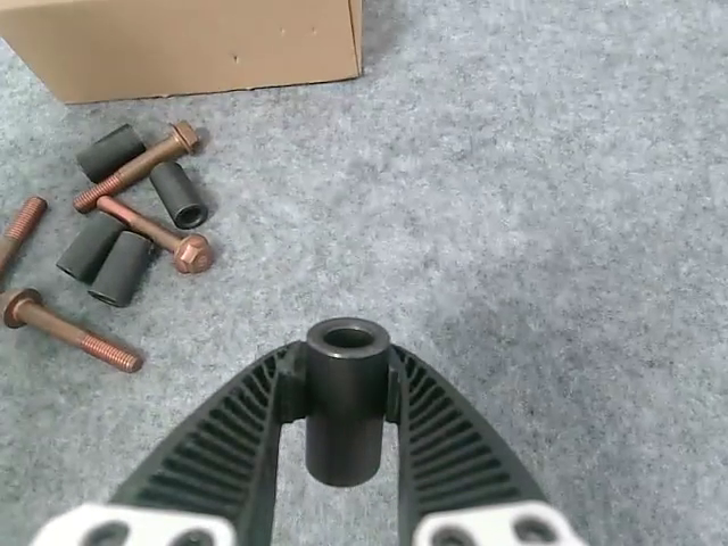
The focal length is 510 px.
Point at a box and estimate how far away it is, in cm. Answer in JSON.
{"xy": [94, 50], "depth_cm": 26.8}
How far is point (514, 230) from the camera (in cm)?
25.7
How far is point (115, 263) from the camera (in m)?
0.246
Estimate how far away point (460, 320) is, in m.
0.240
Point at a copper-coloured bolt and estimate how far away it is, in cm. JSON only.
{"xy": [183, 141], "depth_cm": 27.9}
